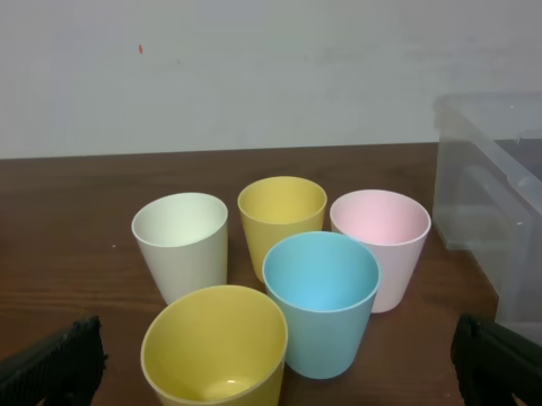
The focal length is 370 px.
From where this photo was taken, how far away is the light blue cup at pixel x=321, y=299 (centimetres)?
28.9 centimetres
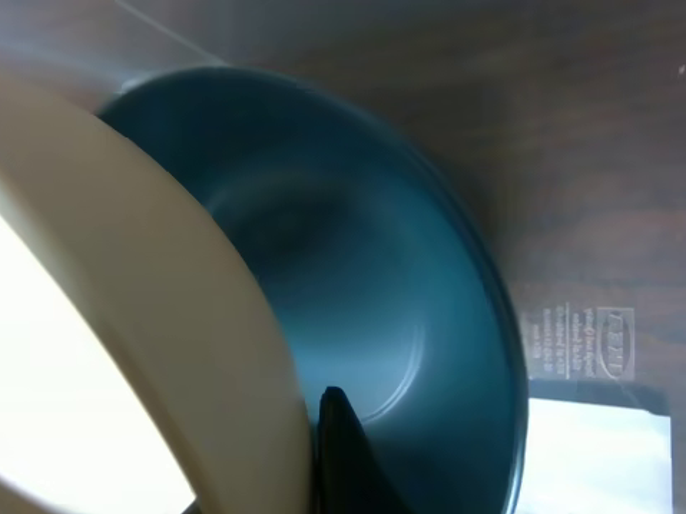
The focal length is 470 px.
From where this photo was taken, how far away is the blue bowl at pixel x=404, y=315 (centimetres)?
17.9 centimetres
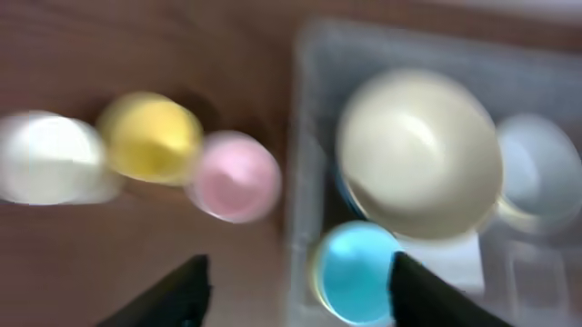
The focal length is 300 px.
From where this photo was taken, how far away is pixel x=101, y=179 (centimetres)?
27.4 centimetres
